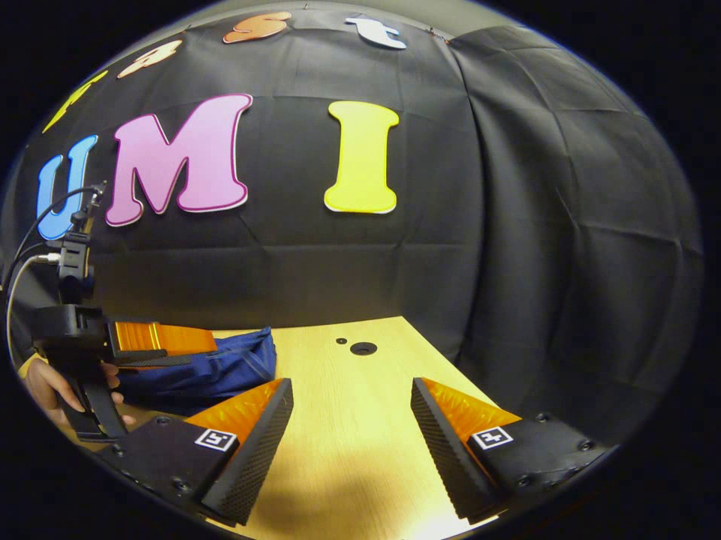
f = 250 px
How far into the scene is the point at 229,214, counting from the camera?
15.7 in
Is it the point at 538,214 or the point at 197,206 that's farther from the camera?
the point at 538,214
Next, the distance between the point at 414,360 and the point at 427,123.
24.2 in
